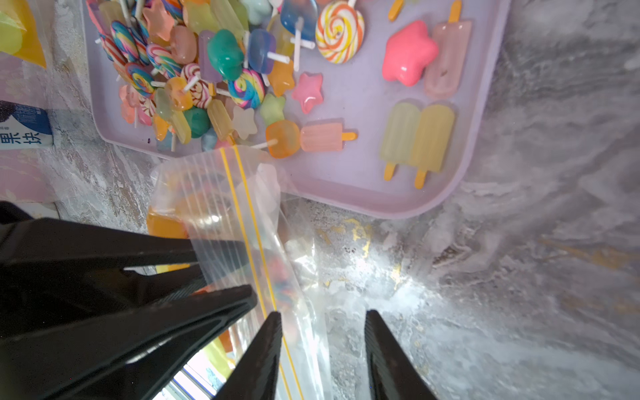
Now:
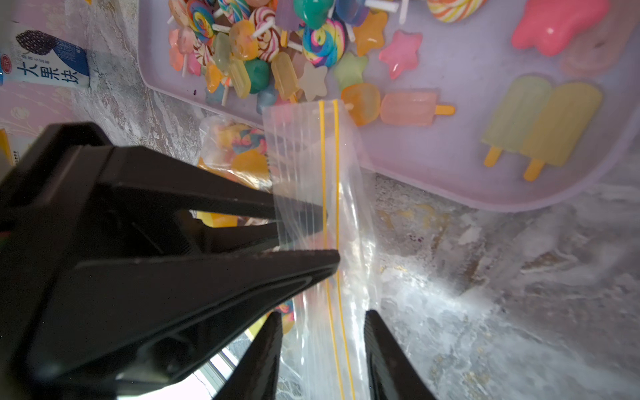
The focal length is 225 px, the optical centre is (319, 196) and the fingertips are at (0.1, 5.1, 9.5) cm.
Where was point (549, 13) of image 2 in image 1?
[401, 55]
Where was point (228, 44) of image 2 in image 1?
[167, 97]
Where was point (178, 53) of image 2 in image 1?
[129, 107]
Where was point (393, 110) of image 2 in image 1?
[311, 140]
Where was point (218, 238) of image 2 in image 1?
[151, 286]
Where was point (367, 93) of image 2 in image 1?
[288, 128]
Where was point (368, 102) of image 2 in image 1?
[289, 136]
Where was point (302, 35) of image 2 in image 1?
[227, 83]
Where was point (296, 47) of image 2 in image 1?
[226, 94]
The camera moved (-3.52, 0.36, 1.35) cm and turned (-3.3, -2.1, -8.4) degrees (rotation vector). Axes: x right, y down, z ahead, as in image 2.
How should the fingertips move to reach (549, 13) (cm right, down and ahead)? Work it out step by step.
Same point in image 1: (401, 55)
Lens distortion: small
With the camera's turn undone = (401, 55) rotated by (3.3, 2.1, 8.4) degrees = (436, 49)
Disparity in x = 436 - 549 = -113 px
Pixels from centre = 436 - 319 = 117 px
Depth = (focal length · move right - pixels from centre · move ahead) / disparity = (225 · (-3.52) - 117 · 1.35) / (-113) = (-792 - 157.95) / (-113) = -949.95 / (-113) = 8.4 cm
Right of the camera ≈ 8.6 cm
Down from the camera ≈ -6.4 cm
From the fingertips = (right, down, depth) - fingertips = (8.6, -6.4, 8.4) - (0.1, 5.1, 9.5) = (8.5, -11.5, -1.1) cm
Is that point where the fingertips would close? no
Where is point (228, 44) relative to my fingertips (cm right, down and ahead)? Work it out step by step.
Same point in image 1: (167, 97)
Lens distortion: small
With the camera's turn undone = (167, 97) rotated by (3.3, 2.1, 8.4) degrees = (191, 63)
Disparity in x = 191 - 228 = -37 px
Pixels from centre = 191 - 319 = -128 px
Depth = (focal length · move right - pixels from centre · move ahead) / disparity = (225 · (-3.52) - (-128) · 1.35) / (-37) = (-792 - (-172.8)) / (-37) = -619.2 / (-37) = 16.7 cm
Right of the camera ≈ -6.8 cm
Down from the camera ≈ -10.5 cm
From the fingertips = (right, down, depth) - fingertips = (-6.8, -10.5, 16.7) - (0.1, 5.1, 9.5) = (-6.9, -15.6, 7.2) cm
Is that point where the fingertips would close? no
